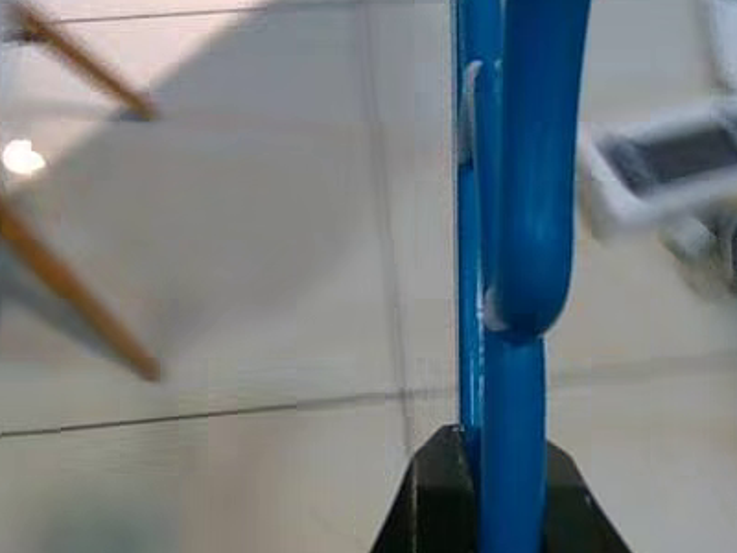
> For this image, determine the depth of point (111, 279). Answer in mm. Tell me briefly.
Point (111, 279) sits 849 mm from the camera.
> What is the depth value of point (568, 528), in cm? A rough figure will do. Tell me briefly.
Point (568, 528) sits 7 cm from the camera.
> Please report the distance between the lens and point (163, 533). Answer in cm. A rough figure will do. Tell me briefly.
Point (163, 533) appears at a camera distance of 75 cm.
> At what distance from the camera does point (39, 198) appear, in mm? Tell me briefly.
The z-distance from the camera to point (39, 198) is 887 mm.
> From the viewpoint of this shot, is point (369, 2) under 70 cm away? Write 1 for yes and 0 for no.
0
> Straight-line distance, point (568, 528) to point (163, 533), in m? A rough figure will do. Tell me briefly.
The distance separating point (568, 528) and point (163, 533) is roughly 0.75 m.
